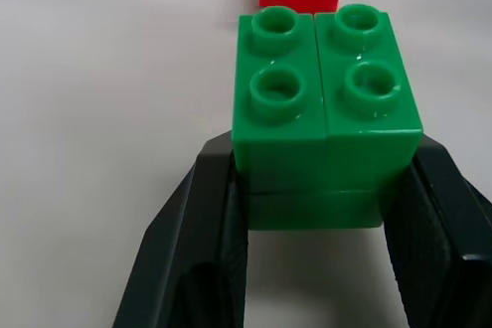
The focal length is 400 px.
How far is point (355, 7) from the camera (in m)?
0.09
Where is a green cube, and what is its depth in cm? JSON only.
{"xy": [278, 132], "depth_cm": 6.9}
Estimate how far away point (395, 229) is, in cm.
8.2
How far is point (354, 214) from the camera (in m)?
0.09
